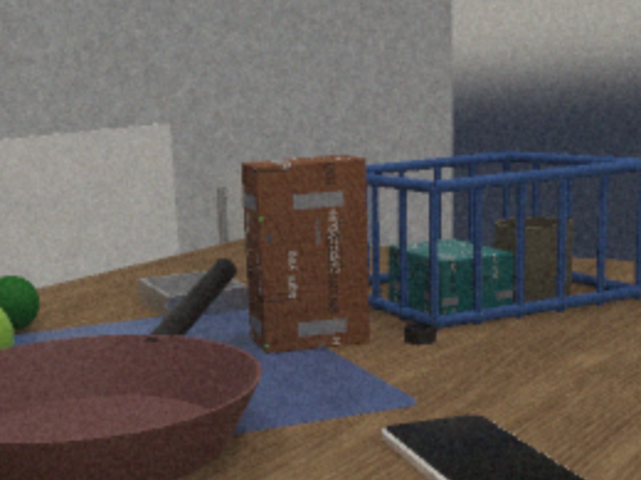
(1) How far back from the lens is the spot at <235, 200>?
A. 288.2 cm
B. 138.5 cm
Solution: A
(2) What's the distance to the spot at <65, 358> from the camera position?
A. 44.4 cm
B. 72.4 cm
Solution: B
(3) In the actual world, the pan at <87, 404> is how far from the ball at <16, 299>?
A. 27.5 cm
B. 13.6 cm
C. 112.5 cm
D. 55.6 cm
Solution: A
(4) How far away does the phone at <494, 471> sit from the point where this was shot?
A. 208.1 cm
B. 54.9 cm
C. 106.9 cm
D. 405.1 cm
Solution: B
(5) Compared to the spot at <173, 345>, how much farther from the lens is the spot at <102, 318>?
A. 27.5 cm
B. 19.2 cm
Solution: A
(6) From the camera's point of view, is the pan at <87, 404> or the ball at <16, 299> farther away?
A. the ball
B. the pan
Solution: A
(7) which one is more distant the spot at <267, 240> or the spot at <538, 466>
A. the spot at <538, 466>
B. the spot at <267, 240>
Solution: B
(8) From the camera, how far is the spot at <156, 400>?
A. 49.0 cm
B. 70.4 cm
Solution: B
